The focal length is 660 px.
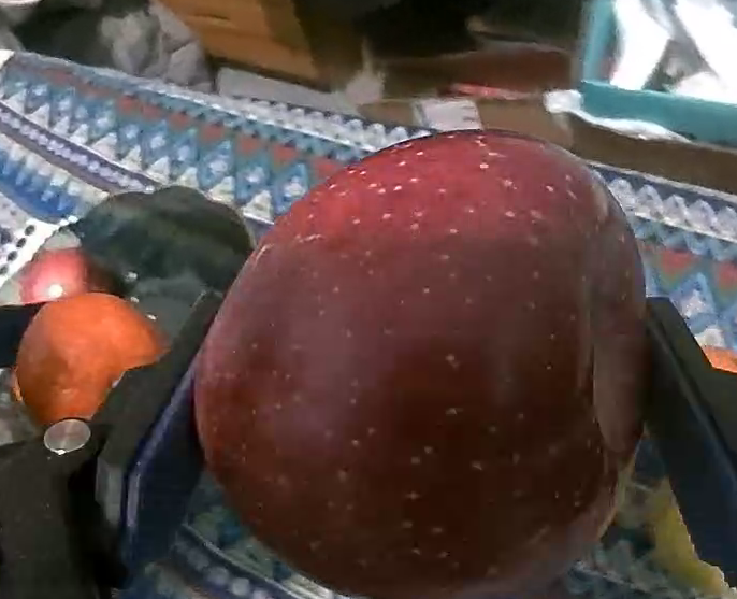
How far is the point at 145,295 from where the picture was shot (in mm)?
464

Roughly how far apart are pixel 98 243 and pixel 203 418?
0.435m

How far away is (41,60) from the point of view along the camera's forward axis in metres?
0.624

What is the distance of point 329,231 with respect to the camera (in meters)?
0.077

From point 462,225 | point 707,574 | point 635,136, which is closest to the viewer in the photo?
point 462,225

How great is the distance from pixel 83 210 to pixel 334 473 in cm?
52.6

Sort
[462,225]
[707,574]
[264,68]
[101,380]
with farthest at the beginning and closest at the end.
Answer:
[264,68], [707,574], [101,380], [462,225]

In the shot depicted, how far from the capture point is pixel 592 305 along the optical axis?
0.078m

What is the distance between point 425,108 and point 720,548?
0.744 metres

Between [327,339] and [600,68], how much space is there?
50.7cm

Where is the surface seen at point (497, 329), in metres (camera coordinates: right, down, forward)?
(0.013, 0.003, 0.069)

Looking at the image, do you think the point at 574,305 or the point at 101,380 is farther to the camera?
the point at 101,380

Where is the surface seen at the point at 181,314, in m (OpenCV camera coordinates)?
(-0.129, 0.014, 0.449)

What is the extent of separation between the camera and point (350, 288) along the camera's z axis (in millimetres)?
71

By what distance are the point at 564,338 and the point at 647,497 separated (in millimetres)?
297

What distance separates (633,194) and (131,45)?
0.874 m

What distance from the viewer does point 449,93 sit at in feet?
2.741

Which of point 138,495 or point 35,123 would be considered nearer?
point 138,495

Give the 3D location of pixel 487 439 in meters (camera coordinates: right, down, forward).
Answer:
(0.012, 0.015, 0.070)

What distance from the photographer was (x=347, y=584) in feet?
0.267

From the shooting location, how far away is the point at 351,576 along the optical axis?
79 millimetres

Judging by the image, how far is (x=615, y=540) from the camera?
317mm

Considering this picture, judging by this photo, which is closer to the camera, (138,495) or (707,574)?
(138,495)
